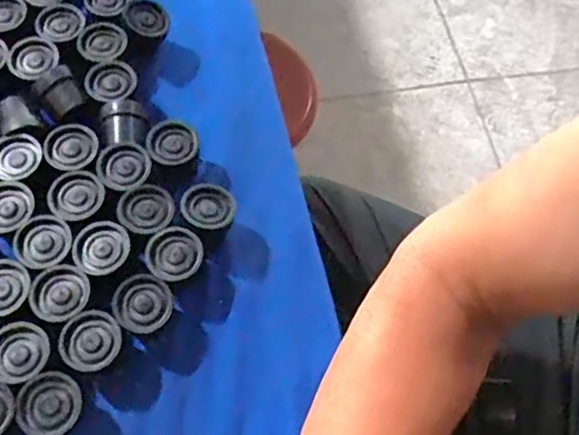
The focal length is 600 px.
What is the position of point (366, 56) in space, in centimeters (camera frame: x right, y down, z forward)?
(16.8, -35.0, 131.6)

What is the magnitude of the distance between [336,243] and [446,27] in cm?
100.1

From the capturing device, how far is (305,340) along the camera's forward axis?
39.6cm

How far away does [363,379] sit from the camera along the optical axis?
322mm

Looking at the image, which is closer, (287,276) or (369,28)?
(287,276)

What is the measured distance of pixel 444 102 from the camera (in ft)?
4.240

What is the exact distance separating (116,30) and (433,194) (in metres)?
0.904

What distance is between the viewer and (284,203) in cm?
42.9

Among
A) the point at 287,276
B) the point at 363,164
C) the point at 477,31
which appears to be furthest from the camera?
the point at 477,31

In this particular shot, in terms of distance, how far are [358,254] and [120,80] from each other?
0.234m

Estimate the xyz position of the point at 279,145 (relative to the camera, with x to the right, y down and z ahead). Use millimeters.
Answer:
(-8, -54, 453)

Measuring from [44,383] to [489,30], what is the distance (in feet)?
4.244

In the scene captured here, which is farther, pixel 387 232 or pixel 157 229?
pixel 387 232

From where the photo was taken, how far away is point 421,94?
4.241ft

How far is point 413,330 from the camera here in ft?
1.085

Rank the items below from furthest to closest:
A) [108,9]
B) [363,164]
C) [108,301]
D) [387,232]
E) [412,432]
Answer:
[363,164] > [387,232] > [108,9] > [108,301] > [412,432]

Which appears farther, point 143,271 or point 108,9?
point 108,9

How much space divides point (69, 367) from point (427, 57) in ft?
3.791

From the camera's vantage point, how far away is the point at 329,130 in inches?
48.39

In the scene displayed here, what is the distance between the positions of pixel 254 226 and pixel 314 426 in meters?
0.146

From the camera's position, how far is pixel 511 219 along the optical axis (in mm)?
303

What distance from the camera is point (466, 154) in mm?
1258

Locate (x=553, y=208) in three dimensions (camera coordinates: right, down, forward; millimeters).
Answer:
(122, -4, 280)
